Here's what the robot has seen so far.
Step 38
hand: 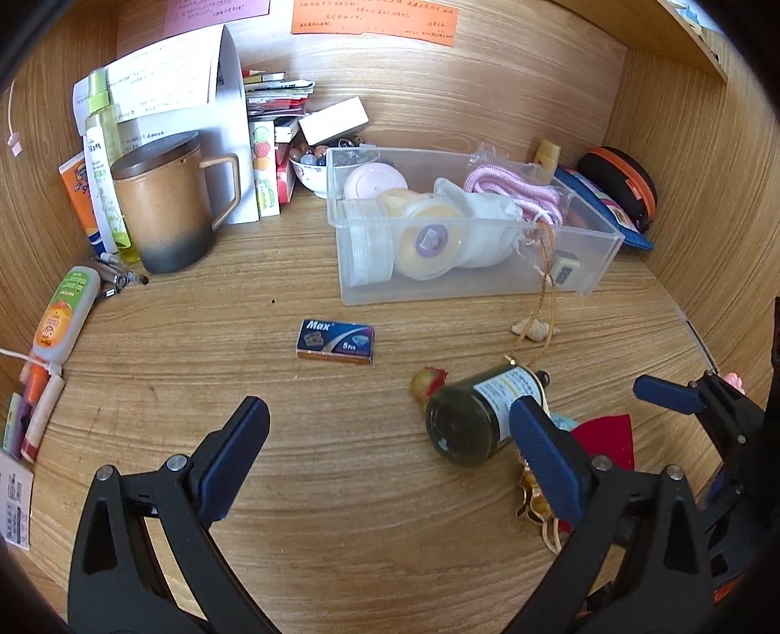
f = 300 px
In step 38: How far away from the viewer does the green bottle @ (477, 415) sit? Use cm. Somewhere near 11.7 cm.
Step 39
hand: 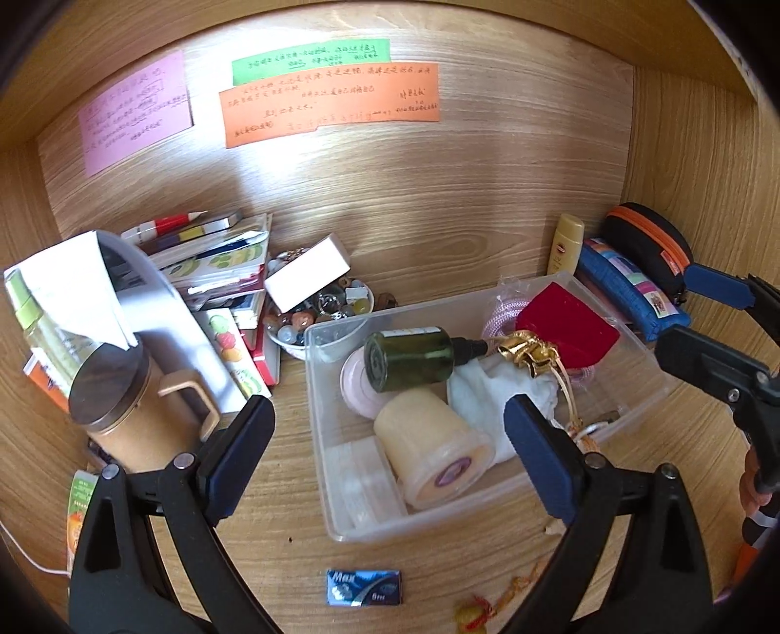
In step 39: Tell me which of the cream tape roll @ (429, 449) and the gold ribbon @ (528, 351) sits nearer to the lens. It's the cream tape roll.
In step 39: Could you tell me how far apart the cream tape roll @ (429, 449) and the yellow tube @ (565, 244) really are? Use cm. Approximately 31.4 cm.
